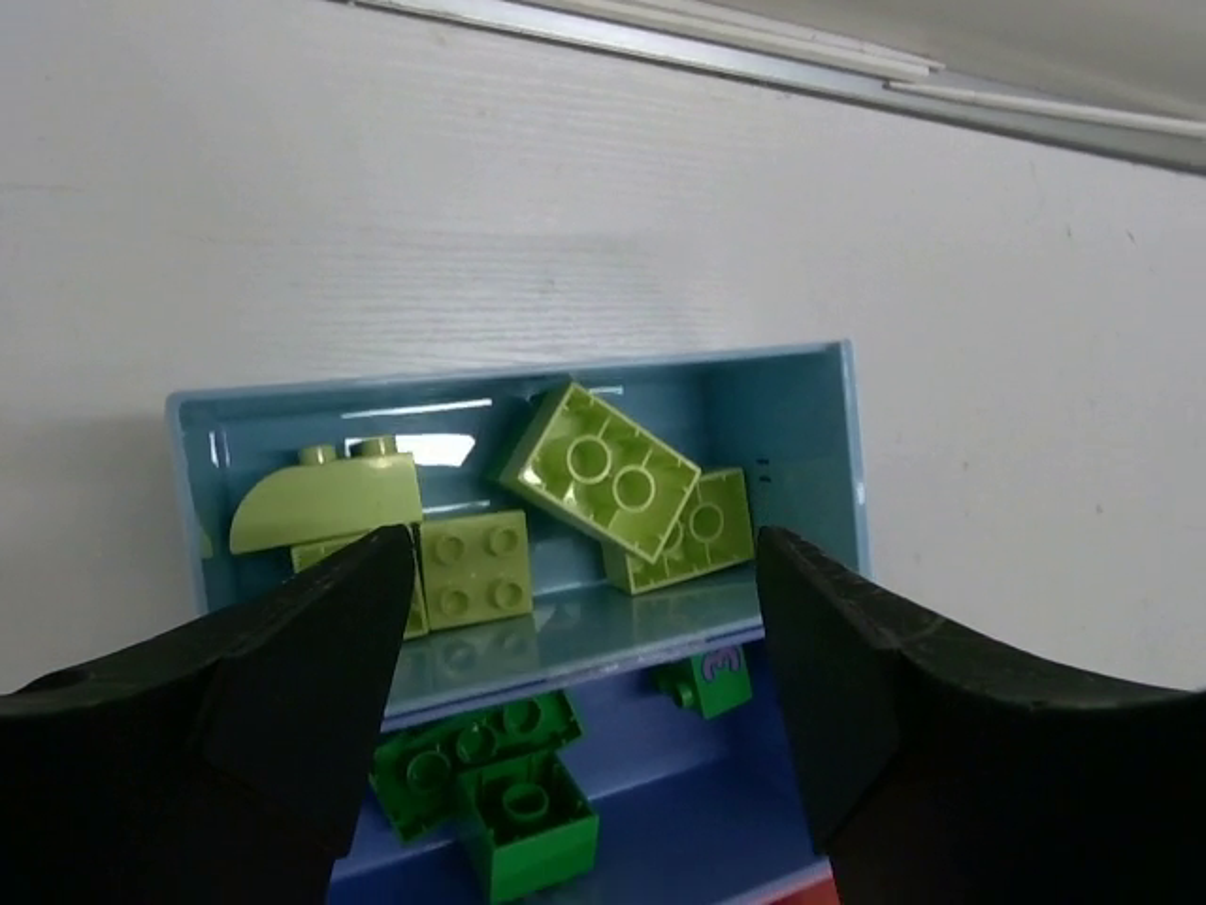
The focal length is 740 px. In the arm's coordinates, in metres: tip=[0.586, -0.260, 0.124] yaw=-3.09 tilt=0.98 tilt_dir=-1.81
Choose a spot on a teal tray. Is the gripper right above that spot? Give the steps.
Teal tray: pixel (801, 434)
Going straight down, the gripper lands at: (491, 525)
Gap right in the picture ~ 0.085 m
Gap up in the picture ~ 0.026 m
Picture right, in the arm's axes = (cos(yaw), sin(yaw)) = (cos(-3.09), sin(-3.09)) = (-0.999, -0.052)
Picture up, in the arm's axes = (-sin(yaw), cos(yaw)) = (0.052, -0.999)
Move = gap right * picture right + gap up * picture up = 0.085 * (-0.999, -0.052) + 0.026 * (0.052, -0.999) = (-0.084, -0.030) m
New position = tip + move = (0.586, -0.260) + (-0.084, -0.030) = (0.502, -0.290) m
Length of the move = sqrt((-0.084)**2 + (-0.030)**2) = 0.089 m
Lined up (within 0.02 m)? 0.089 >= 0.02, so no
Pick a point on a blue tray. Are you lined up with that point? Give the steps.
Blue tray: pixel (754, 813)
Going straight down, the gripper lands at: (491, 525)
Gap right in the picture ~ 0.084 m
Gap up in the picture ~ -0.095 m
Picture right, in the arm's axes = (cos(yaw), sin(yaw)) = (cos(-3.09), sin(-3.09)) = (-0.999, -0.052)
Picture up, in the arm's axes = (-sin(yaw), cos(yaw)) = (0.052, -0.999)
Move = gap right * picture right + gap up * picture up = 0.084 * (-0.999, -0.052) + (-0.095) * (0.052, -0.999) = (-0.089, 0.091) m
New position = tip + move = (0.586, -0.260) + (-0.089, 0.091) = (0.497, -0.169) m
Length of the move = sqrt((-0.089)**2 + 0.091**2) = 0.127 m
Lined up (within 0.02 m)? 0.127 >= 0.02, so no
